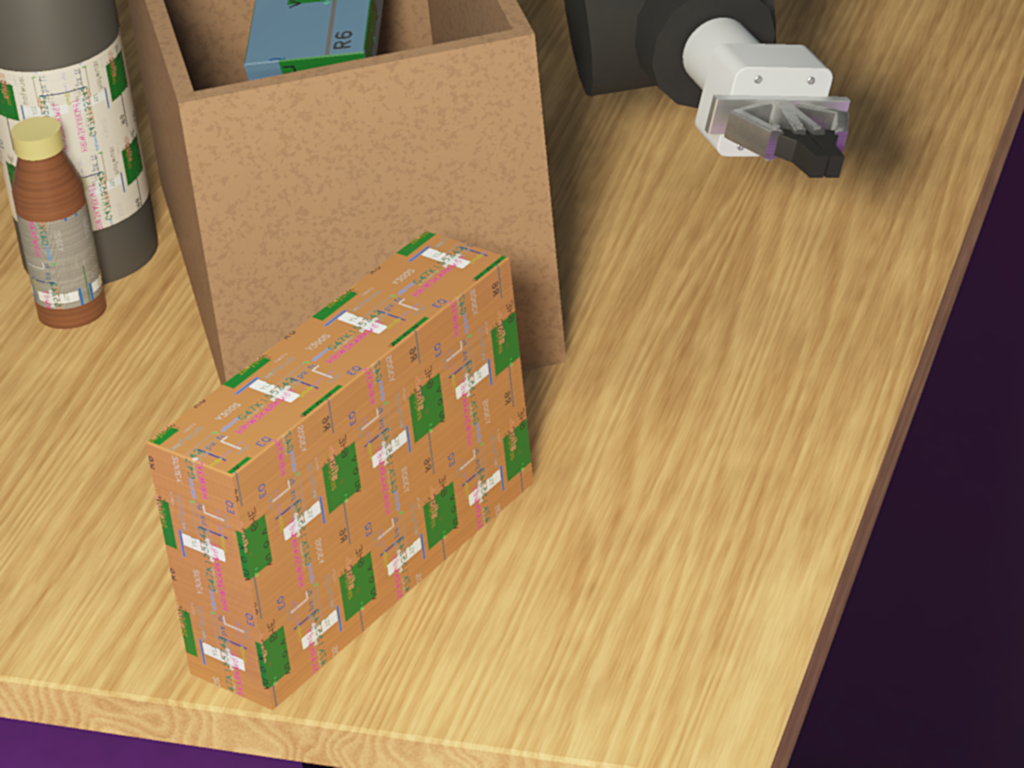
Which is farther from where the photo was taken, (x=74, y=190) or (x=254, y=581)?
(x=74, y=190)

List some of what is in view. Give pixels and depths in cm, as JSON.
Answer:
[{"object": "bottle", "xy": [55, 227], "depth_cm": 188.8}]

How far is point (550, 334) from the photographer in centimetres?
183.7

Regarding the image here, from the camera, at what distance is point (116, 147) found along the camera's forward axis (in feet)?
6.327

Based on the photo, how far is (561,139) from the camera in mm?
2067

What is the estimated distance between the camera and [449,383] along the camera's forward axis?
1656 millimetres

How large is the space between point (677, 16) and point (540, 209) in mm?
141

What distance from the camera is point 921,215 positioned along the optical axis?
1.949 metres

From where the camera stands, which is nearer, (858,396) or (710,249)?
(858,396)

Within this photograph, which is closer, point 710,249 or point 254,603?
point 254,603

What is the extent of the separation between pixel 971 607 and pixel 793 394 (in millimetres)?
856

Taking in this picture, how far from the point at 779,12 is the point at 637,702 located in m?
0.739

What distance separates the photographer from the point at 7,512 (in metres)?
1.776

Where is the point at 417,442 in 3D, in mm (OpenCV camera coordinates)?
(-50, 31, 1647)

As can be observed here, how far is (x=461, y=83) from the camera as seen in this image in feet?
5.682

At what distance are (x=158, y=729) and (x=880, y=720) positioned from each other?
3.905 feet

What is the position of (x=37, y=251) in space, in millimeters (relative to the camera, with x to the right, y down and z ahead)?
(-289, -81, 1900)

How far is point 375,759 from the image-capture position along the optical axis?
1.601m
